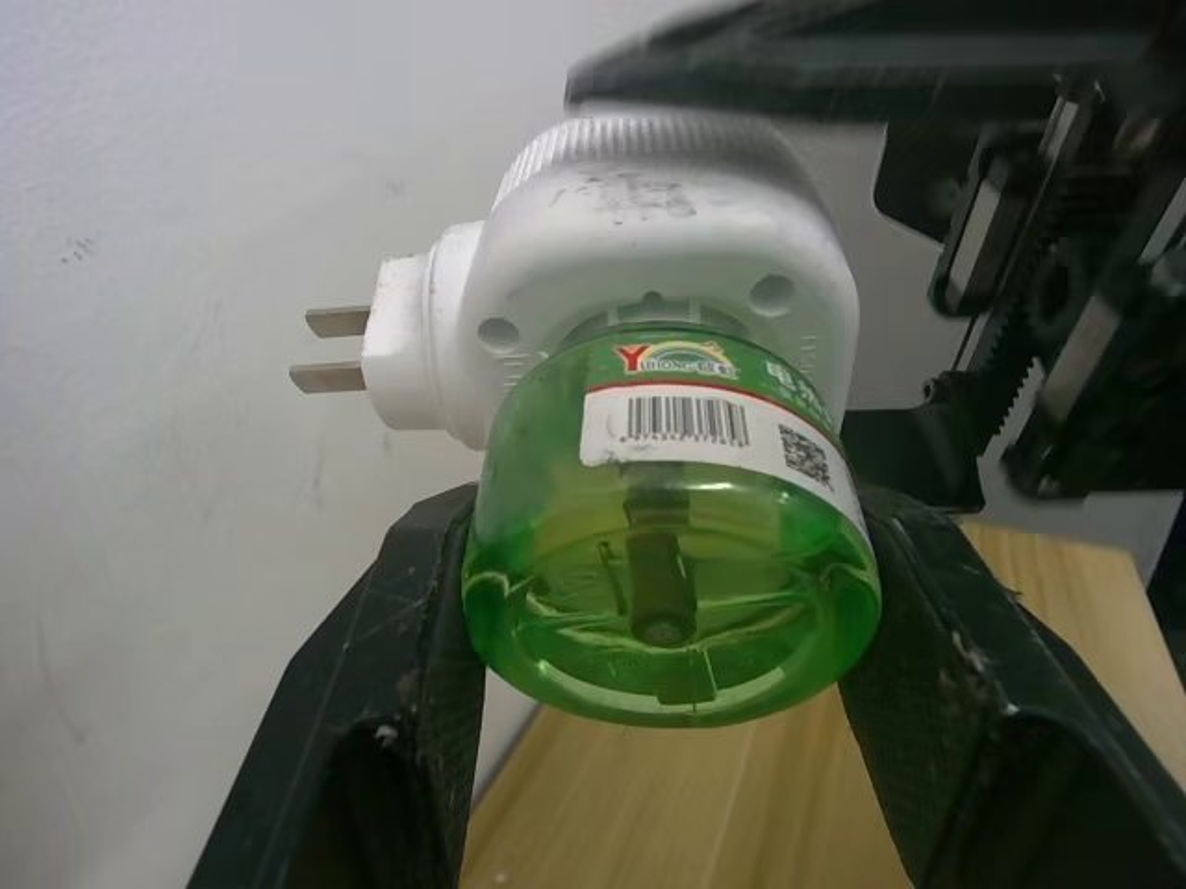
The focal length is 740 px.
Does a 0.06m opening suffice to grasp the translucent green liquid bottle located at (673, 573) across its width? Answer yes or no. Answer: Yes.
